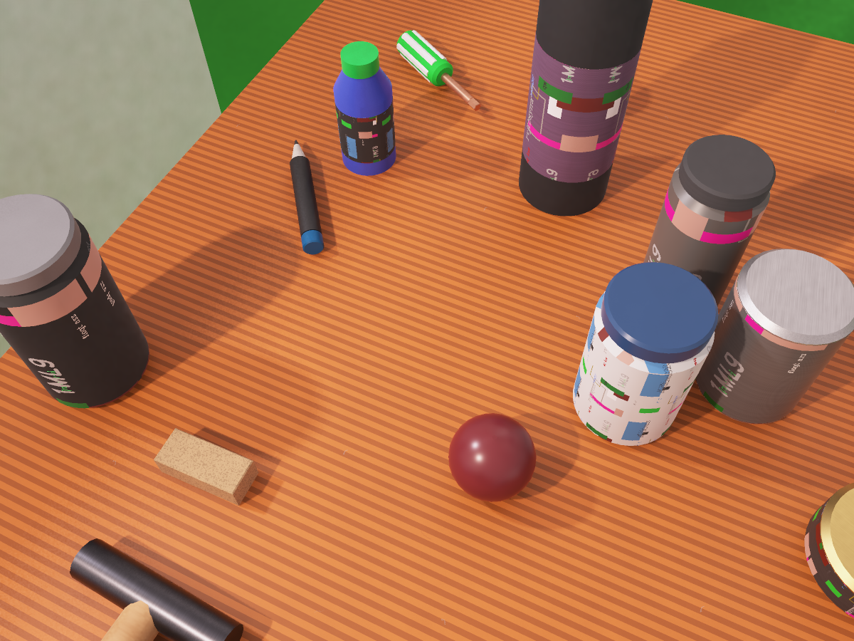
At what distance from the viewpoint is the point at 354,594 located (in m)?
0.50

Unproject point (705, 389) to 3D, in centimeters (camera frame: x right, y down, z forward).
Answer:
(19.7, 4.9, 56.6)

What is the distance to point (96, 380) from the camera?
1.796 feet

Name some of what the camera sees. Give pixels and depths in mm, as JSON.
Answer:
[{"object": "box", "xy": [206, 466], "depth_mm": 527}, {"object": "bottle", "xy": [364, 111], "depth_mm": 647}]

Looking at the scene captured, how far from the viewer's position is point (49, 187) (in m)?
1.06

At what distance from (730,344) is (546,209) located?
0.701ft

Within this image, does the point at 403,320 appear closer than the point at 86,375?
No

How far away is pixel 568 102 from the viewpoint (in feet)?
1.90

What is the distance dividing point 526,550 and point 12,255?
1.181 feet

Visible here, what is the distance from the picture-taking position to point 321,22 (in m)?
0.83

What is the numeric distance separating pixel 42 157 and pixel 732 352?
0.90 meters

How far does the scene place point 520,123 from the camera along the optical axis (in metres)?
0.74

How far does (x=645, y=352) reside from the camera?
461mm

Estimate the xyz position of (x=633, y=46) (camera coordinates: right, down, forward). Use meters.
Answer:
(0.141, -0.188, 0.549)

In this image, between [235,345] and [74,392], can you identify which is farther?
[235,345]

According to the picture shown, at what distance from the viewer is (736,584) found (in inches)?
19.70

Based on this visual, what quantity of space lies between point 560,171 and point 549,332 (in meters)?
0.13
